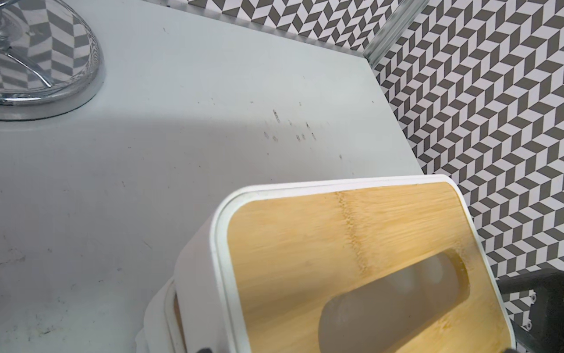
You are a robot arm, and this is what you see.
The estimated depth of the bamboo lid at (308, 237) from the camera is 0.125 metres.
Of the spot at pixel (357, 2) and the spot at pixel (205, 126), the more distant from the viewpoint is the spot at pixel (357, 2).
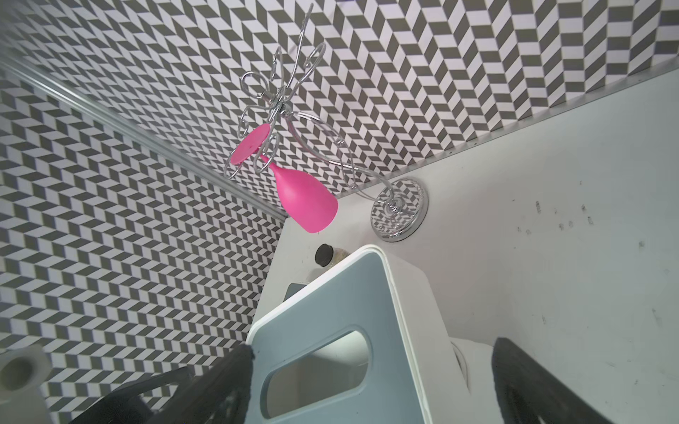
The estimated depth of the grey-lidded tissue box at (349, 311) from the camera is 0.178 metres.
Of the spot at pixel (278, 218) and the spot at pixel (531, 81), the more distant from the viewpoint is the spot at pixel (278, 218).
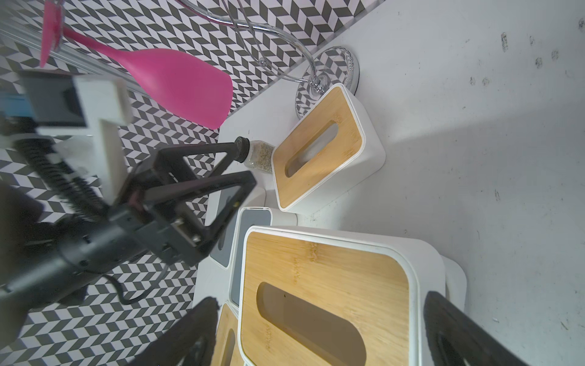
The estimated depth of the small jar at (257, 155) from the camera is 0.374 metres.
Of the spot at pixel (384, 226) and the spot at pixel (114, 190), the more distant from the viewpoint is the spot at pixel (384, 226).
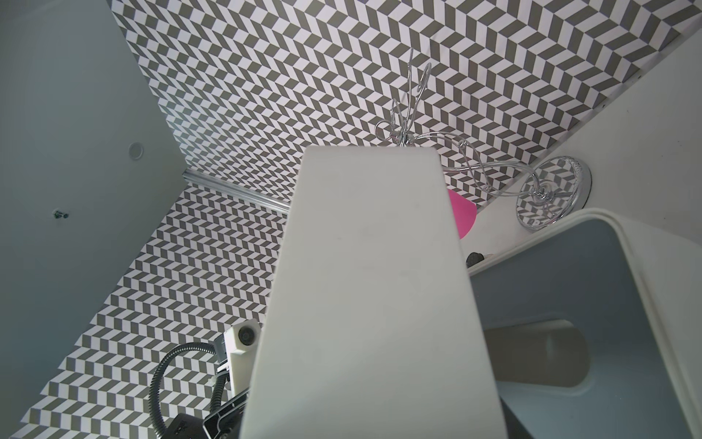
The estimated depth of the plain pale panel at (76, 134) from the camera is 0.509 metres.
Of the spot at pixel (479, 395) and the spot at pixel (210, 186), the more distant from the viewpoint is the spot at pixel (210, 186).
